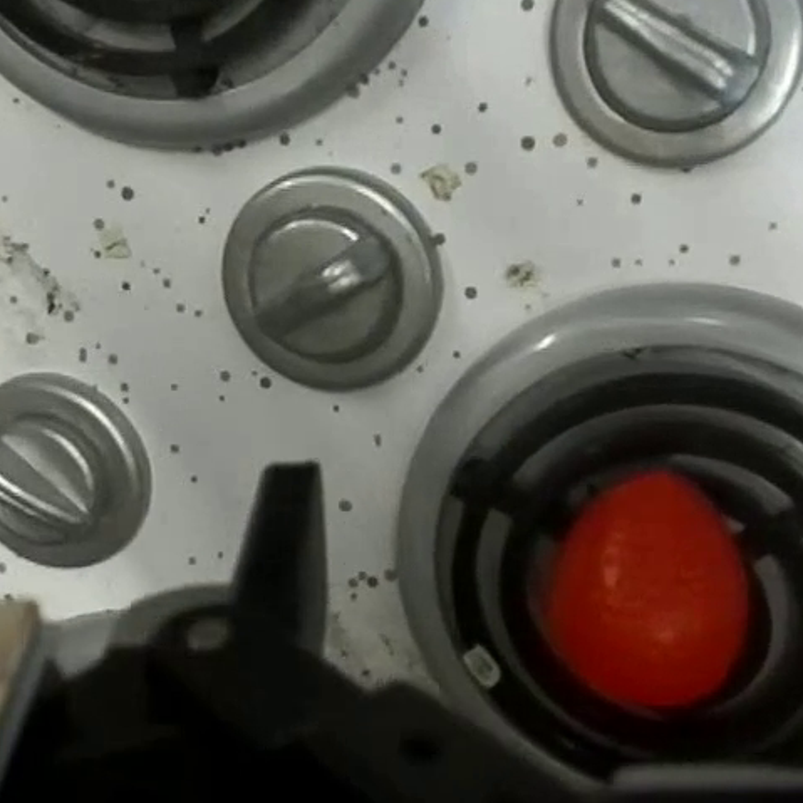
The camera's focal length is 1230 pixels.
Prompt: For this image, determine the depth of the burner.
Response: 27.3 centimetres

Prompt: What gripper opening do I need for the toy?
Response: 4.8 centimetres

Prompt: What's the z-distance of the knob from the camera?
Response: 28.3 centimetres

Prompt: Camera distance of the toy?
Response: 26.1 centimetres

